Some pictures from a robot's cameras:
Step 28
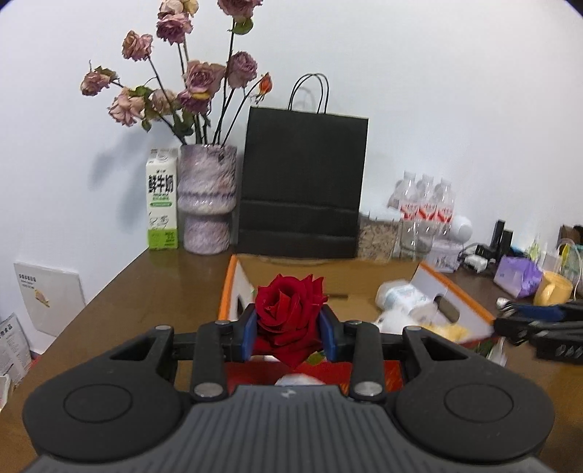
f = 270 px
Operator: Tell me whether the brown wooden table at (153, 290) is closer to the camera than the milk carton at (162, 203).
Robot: Yes.
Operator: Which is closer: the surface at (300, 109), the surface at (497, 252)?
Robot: The surface at (300, 109).
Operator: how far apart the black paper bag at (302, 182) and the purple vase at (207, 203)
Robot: About 7.9 inches.
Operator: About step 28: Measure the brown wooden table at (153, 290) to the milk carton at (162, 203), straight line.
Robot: About 9.1 inches.
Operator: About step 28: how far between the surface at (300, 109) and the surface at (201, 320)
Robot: About 20.5 inches.
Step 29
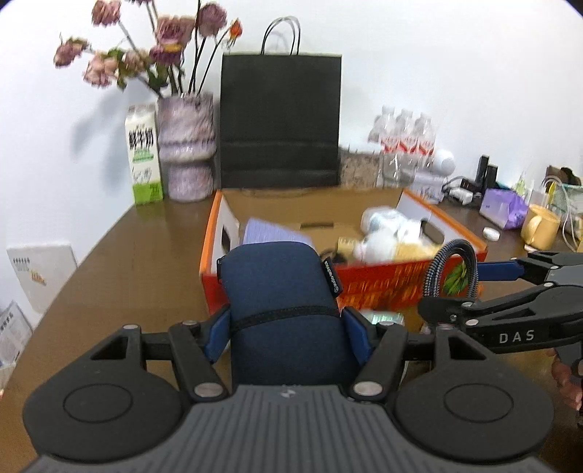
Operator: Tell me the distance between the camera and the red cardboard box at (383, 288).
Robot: About 10.2 inches.
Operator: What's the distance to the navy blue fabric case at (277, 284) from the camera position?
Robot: About 5.7 inches.
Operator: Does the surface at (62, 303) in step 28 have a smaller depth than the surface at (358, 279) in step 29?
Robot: No.
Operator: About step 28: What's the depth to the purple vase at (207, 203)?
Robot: About 21.3 inches.
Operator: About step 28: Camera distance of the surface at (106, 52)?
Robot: About 19.7 inches.
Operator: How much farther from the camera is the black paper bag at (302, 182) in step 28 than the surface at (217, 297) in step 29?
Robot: 12.7 inches.
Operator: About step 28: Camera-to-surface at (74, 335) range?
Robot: About 10.6 inches.
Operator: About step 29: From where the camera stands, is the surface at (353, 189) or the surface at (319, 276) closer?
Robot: The surface at (319, 276).
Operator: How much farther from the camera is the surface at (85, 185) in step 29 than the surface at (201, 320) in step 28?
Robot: 10.5 inches.
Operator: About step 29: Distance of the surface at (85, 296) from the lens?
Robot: About 11.1 inches.
